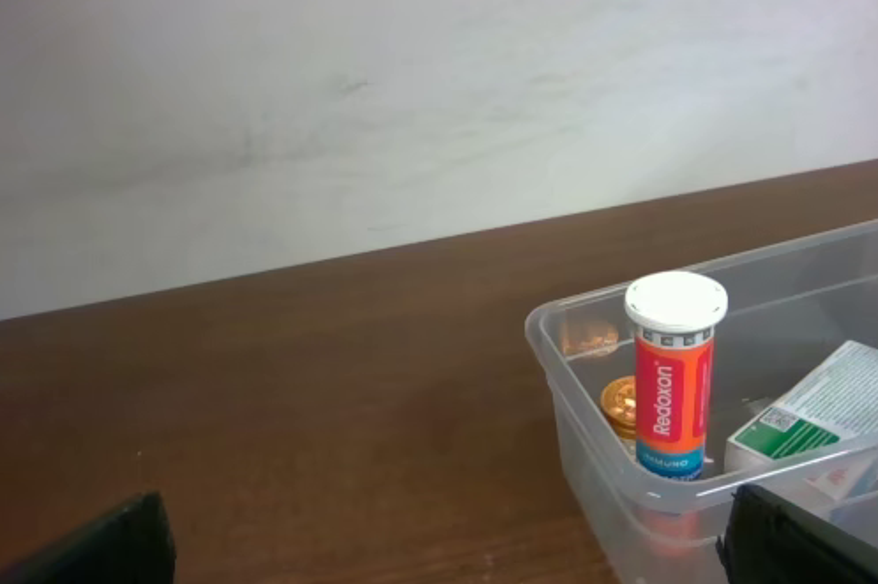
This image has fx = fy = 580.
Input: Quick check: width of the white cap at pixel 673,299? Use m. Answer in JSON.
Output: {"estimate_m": 0.034}
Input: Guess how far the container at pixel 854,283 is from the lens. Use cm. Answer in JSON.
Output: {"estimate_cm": 31.7}
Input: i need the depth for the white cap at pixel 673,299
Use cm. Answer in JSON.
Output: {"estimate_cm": 20.6}
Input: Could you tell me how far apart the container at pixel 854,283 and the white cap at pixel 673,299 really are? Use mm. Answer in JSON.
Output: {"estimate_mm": 182}
